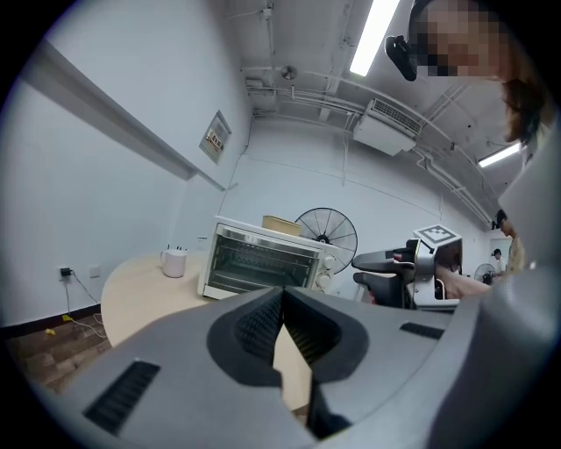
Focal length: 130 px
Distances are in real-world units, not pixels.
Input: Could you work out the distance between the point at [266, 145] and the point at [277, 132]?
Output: Around 331mm, point to point.
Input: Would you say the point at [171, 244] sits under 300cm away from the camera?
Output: Yes.
